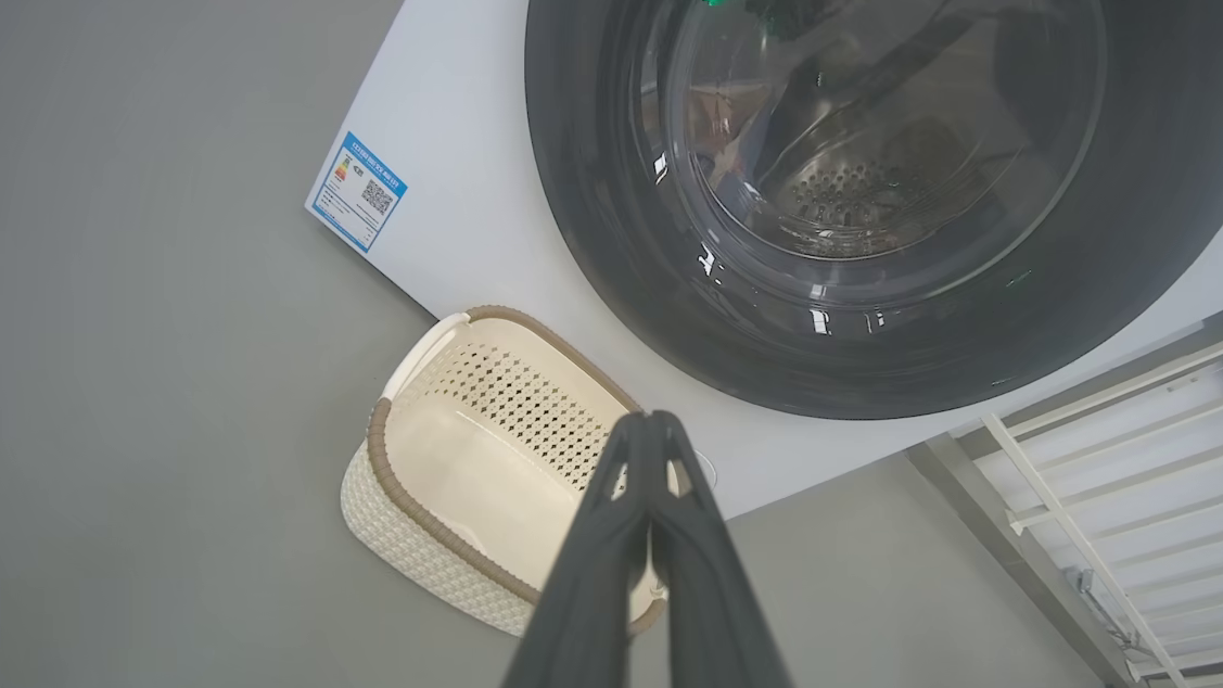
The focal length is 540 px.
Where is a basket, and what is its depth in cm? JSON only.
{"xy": [496, 410], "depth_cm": 52.5}
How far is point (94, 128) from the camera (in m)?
0.40
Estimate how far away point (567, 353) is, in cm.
49.0
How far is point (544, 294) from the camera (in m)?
0.48
